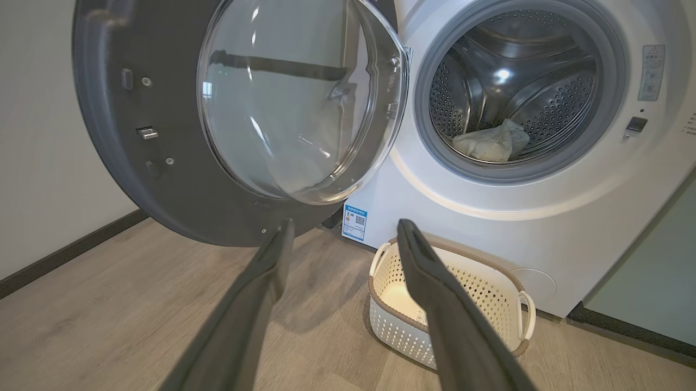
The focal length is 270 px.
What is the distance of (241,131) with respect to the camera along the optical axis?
312mm

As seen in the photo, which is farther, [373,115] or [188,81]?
[373,115]

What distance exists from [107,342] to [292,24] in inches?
30.07

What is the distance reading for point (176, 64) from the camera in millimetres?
234

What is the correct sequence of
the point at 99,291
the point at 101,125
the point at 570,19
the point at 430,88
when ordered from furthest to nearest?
the point at 99,291 > the point at 430,88 > the point at 570,19 > the point at 101,125

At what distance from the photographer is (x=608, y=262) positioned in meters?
0.51

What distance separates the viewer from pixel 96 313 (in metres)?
0.62

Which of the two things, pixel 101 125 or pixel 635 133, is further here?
pixel 635 133

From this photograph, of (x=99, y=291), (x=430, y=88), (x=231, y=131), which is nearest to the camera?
(x=231, y=131)

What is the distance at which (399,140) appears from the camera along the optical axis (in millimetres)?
602

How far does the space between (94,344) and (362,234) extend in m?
0.69

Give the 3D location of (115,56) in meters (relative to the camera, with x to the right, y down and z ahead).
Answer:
(-0.183, -0.105, 0.198)

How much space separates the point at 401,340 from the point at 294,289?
30.8 centimetres

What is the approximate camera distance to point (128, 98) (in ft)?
0.71

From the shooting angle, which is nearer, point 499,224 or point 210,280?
point 499,224

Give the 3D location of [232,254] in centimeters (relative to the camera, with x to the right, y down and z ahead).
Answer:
(-35.0, 19.8, 80.2)

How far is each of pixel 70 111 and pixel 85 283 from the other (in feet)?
1.57

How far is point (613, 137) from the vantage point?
42.5 cm

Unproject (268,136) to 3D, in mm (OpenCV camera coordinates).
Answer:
(-103, -69, 345)

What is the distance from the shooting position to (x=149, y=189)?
0.26 metres

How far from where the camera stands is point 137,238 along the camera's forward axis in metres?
0.86

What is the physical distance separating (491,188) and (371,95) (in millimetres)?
333

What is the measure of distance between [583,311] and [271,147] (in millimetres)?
778
